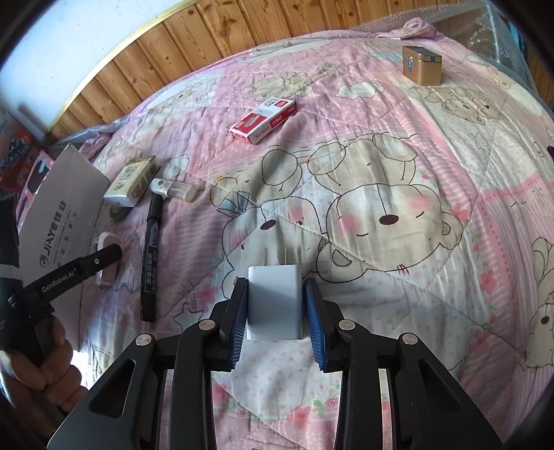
> So how far away from us is the white charger plug near (x=275, y=301) in this picture?
11.4 centimetres
> What is the depth value of the spot at (x=425, y=216)?
12.1 centimetres
> does the spot at (x=338, y=399) sit closer to the lens than the red staple box near (x=263, y=121) does
Yes
> I need the actual distance from the white charger plug near (x=275, y=301) to the red staple box near (x=263, y=121), not the on-screen one.
17.3 centimetres
> please estimate depth for the spot at (x=360, y=314)
10.9 centimetres
> Please tell me the depth of the spot at (x=294, y=167) as seen from the camera.
17.4 centimetres
